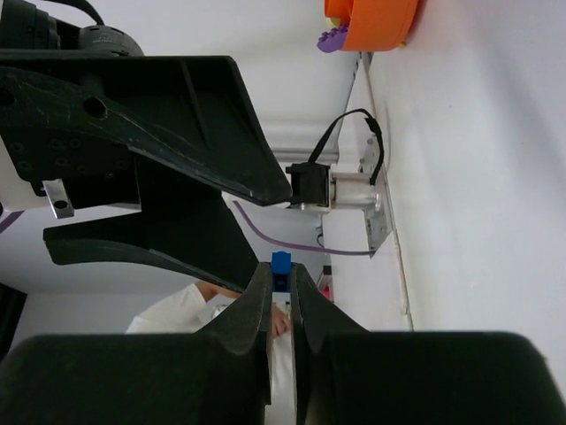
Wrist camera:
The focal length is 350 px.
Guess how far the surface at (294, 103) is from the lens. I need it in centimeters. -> 92.0 cm
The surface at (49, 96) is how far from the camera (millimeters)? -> 131 mm
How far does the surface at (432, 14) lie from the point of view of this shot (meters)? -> 0.425 m
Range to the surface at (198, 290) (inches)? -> 44.6 in
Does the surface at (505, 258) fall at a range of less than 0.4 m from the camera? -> yep
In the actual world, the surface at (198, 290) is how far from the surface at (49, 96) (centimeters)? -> 106.2 cm
